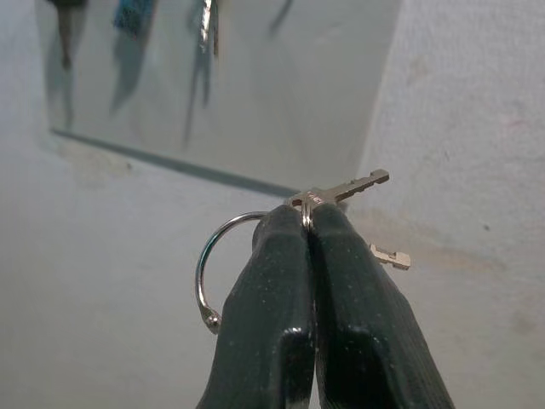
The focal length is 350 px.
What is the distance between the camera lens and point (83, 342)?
466 mm

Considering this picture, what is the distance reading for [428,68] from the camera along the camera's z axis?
0.771 feet

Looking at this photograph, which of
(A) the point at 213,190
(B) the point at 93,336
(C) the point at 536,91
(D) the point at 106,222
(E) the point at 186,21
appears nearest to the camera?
(C) the point at 536,91

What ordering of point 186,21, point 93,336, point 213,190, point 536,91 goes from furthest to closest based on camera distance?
point 93,336, point 213,190, point 186,21, point 536,91

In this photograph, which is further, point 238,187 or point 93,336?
point 93,336

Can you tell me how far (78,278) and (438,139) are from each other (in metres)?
0.418

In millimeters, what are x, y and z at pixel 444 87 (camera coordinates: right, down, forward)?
(120, -77, 236)

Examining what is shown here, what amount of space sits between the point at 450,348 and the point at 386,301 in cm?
30.2

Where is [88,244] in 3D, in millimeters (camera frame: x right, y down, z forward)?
(-205, 51, 398)

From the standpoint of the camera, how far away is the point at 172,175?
12.73 inches

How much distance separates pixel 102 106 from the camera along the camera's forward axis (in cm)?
32.0

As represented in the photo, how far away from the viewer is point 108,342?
1.473 ft

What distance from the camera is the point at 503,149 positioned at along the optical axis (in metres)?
0.239

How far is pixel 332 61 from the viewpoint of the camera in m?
0.247

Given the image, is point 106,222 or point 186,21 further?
point 106,222

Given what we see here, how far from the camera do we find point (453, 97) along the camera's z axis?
0.777ft

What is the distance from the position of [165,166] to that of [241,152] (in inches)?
3.13

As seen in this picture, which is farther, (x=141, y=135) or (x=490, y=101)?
(x=141, y=135)

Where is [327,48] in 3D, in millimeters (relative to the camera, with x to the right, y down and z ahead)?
(41, -107, 245)

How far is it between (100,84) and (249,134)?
147 mm

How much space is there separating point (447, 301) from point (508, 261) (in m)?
0.057

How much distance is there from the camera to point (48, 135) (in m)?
0.357

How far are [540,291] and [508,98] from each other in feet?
0.493
